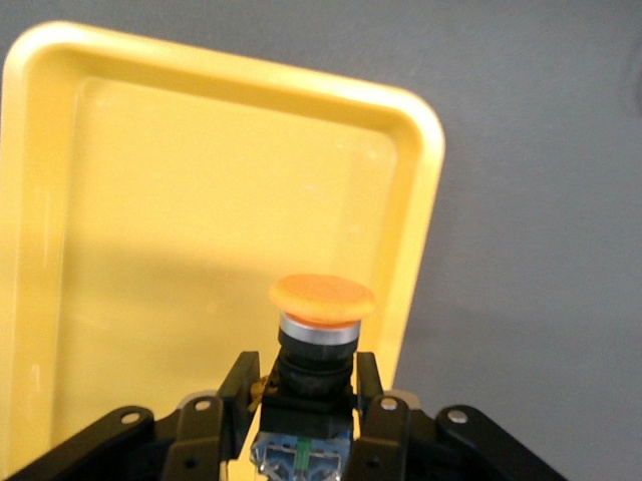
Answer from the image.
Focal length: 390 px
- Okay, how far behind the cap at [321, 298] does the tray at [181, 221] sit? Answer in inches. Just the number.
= 5.5
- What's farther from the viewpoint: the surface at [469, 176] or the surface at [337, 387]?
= surface at [469, 176]
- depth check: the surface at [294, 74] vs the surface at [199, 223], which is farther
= surface at [199, 223]
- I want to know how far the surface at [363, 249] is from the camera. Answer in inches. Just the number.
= 10.8
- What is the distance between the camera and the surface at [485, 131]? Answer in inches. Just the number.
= 10.5
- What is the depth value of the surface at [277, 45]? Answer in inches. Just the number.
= 10.0
